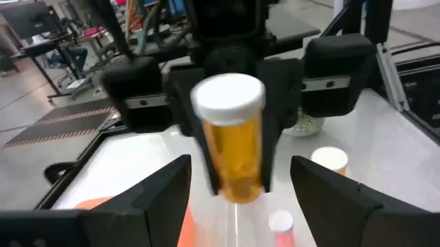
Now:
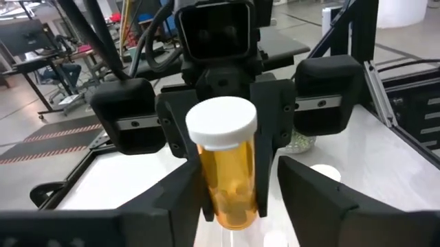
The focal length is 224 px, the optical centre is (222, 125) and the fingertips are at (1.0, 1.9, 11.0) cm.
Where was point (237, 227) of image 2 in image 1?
[242, 201]
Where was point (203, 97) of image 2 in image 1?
[211, 74]
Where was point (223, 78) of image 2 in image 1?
[231, 57]
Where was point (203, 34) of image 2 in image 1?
[211, 11]
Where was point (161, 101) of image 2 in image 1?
[169, 79]
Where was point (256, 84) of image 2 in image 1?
[263, 63]
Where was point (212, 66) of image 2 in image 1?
[220, 45]
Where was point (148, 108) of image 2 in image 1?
[155, 87]
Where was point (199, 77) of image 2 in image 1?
[207, 56]
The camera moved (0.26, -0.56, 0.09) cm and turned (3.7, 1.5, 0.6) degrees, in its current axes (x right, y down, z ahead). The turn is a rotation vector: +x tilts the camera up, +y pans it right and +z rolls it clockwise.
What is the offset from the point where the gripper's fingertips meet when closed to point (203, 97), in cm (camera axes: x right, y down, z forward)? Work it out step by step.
Match in image 1: (211, 74)
Lens distortion: small
With the camera's turn undone = (211, 74) rotated by (-3.7, -1.5, -0.6) degrees = (205, 89)
Parallax in y = 89 - 97 = -8 px, too small to triangulate
Depth ≈ 16.6 cm
Right of the camera = (x - centre x) * depth / focal length = (203 - 222) * 16.6 / 224 = -1.4 cm
Down from the camera = (y - centre y) * depth / focal length = (97 - 125) * 16.6 / 224 = -2.1 cm
Offset = (right, down, depth) - fingertips = (-1.4, -2.1, 16.6) - (1.0, 1.9, 11.0) = (-2.4, -4.0, 5.6) cm
Between the fingers? no
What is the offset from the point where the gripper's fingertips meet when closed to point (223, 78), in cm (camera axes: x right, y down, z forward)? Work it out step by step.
Match in image 1: (231, 57)
Lens distortion: small
With the camera's turn undone = (231, 57) rotated by (-3.7, -1.5, -0.6) degrees = (224, 72)
Parallax in y = 72 - 78 = -6 px, too small to triangulate
Depth ≈ 16.2 cm
Right of the camera = (x - centre x) * depth / focal length = (223 - 222) * 16.2 / 224 = 0.1 cm
Down from the camera = (y - centre y) * depth / focal length = (78 - 125) * 16.2 / 224 = -3.4 cm
Offset = (right, down, depth) - fingertips = (0.1, -3.4, 16.2) - (1.0, 1.9, 11.0) = (-0.9, -5.3, 5.2) cm
Between the fingers? no
